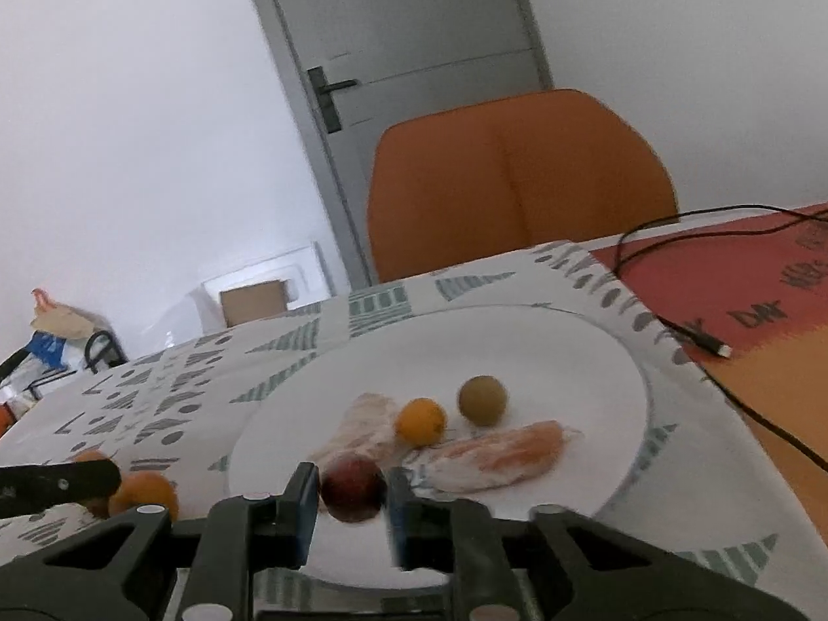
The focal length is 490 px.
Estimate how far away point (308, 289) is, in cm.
170.3
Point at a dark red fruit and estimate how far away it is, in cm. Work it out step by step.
Pixel: (353, 498)
Edges: (352, 456), (352, 521)
Size in the image = 521 - 456 = 65 px
Actual size ~ 1.7 cm
Distance from the camera = focal length * actual size / size in the image = 490 * 1.7 / 65 = 12.8 cm
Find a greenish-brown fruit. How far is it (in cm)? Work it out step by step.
Pixel: (483, 399)
Edges: (457, 401), (508, 401)
Size in the image = 508 - 457 = 51 px
Actual size ~ 2.6 cm
Distance from the camera = focal length * actual size / size in the image = 490 * 2.6 / 51 = 25.0 cm
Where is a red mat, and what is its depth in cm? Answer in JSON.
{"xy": [764, 280], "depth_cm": 28.2}
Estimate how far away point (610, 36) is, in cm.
88.8
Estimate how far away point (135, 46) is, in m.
1.330
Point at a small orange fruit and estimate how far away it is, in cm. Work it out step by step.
Pixel: (420, 422)
Edges: (409, 447), (432, 400)
Size in the image = sqrt((432 - 409)**2 + (447 - 400)**2) = 52 px
Actual size ~ 2.6 cm
Distance from the camera = focal length * actual size / size in the image = 490 * 2.6 / 52 = 24.5 cm
